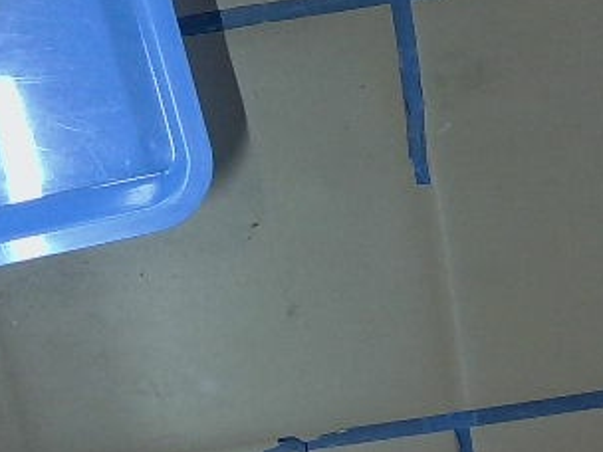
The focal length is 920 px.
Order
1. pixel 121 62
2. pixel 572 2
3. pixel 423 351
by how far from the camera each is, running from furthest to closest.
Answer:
pixel 423 351
pixel 121 62
pixel 572 2

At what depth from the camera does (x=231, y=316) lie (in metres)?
0.52

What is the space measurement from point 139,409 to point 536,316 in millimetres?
226

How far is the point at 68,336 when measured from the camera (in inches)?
20.71

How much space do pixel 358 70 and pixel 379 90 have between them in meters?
0.01

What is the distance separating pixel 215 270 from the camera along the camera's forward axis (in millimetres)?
508

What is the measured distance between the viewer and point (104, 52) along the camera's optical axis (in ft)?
1.57

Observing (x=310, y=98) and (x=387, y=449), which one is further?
(x=387, y=449)

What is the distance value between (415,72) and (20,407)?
0.944 ft

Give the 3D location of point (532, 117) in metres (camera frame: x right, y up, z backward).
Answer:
(0.120, 0.056, -0.468)

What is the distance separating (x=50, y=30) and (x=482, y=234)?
247 mm

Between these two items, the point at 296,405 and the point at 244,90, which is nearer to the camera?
the point at 244,90

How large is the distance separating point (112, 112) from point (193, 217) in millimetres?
69

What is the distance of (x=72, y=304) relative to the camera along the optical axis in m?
0.52

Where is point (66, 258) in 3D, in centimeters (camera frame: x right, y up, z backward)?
(-12.5, -1.7, -51.3)

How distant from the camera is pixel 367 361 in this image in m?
0.52

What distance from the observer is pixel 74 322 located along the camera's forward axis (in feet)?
1.72

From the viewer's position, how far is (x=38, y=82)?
485 millimetres

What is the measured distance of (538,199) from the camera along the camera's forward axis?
480 millimetres

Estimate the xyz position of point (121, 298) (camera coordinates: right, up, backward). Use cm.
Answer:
(-9.6, -3.8, -51.7)

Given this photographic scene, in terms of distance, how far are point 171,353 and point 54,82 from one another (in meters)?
0.16

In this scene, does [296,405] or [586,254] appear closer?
[586,254]

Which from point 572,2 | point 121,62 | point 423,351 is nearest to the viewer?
point 572,2
